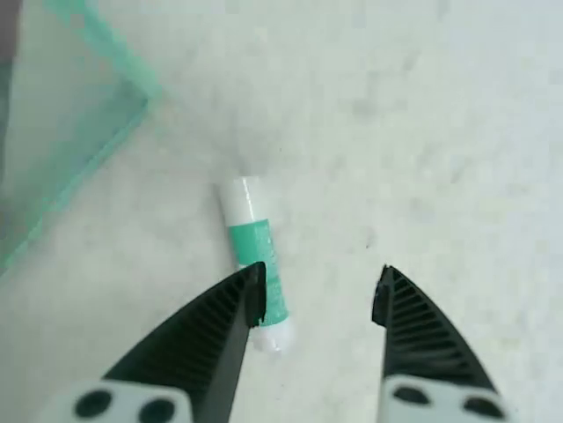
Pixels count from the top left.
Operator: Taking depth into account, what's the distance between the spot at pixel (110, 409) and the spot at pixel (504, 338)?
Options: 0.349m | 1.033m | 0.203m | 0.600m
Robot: 0.203m
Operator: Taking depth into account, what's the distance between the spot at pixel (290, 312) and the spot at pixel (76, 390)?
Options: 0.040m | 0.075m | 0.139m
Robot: 0.139m
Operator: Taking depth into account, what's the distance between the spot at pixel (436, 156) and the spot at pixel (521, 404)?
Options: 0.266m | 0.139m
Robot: 0.139m
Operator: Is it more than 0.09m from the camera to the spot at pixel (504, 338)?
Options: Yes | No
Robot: Yes
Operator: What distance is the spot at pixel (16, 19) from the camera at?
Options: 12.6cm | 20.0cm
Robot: 20.0cm
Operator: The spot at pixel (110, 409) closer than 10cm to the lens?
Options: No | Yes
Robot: Yes
